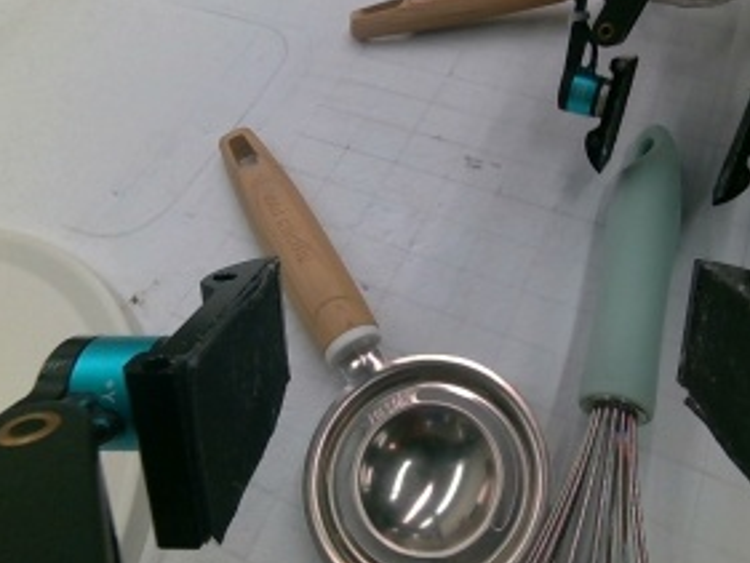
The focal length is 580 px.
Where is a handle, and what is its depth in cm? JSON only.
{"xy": [641, 220], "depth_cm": 20.5}
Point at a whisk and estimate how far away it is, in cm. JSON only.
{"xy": [591, 548], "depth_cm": 16.0}
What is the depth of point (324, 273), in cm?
20.2
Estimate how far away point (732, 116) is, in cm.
25.5
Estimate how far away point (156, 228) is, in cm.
24.2
